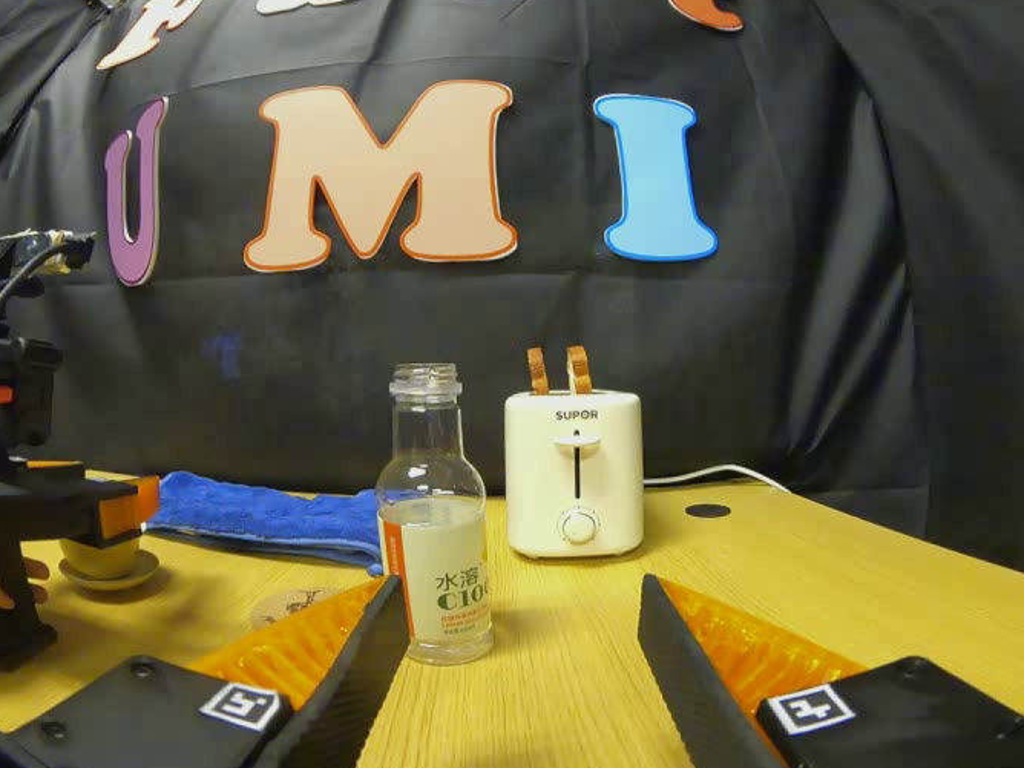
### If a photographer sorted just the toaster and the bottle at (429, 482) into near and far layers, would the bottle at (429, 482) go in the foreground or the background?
the foreground

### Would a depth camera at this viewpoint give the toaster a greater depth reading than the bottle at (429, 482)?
yes

